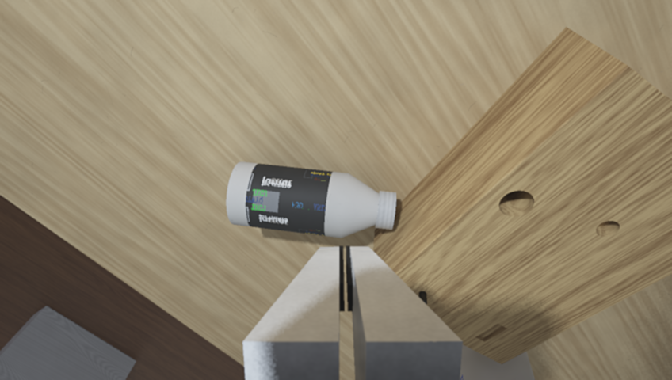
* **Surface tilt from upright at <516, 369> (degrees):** 0
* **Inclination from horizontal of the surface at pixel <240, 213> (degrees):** 2
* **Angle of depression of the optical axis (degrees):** 54
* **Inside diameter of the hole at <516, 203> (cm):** 1.9
